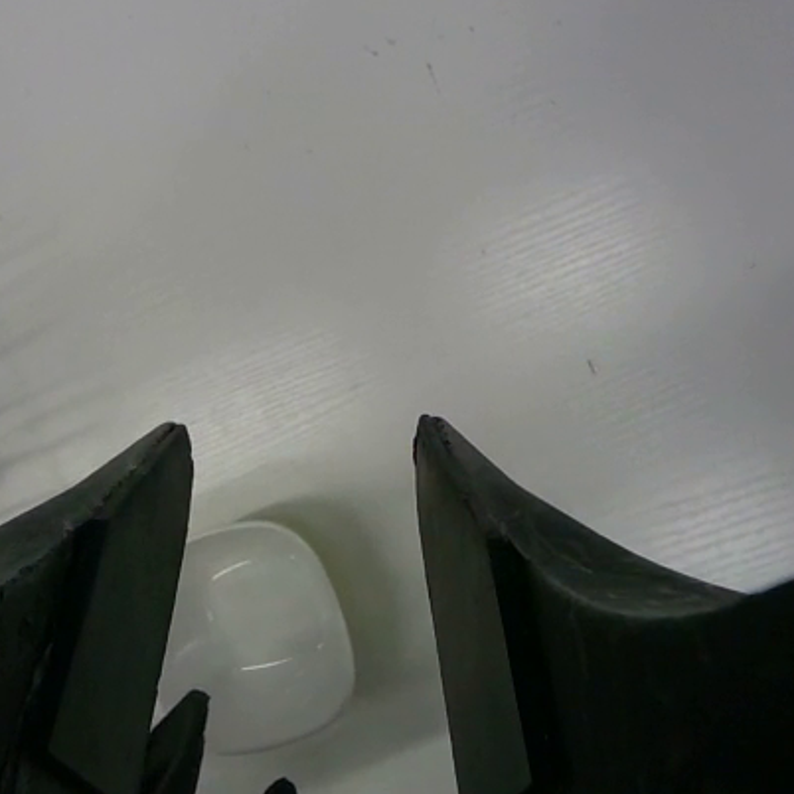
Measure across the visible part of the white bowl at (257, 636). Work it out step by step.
True span ≈ 11.9 cm
Edge pixels: (256, 522), (256, 749)
Span in pixels = 749 - 522 = 227 px
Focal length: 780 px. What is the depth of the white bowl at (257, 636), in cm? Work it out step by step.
Distance = focal length · true span / span in pixels = 780 · 11.9 / 227 = 40.9 cm
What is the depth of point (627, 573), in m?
0.075
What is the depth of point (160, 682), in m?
0.415
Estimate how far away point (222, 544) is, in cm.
41.3
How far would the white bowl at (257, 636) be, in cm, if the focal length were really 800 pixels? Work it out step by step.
Distance = focal length · true span / span in pixels = 800 · 11.9 / 227 = 41.9 cm
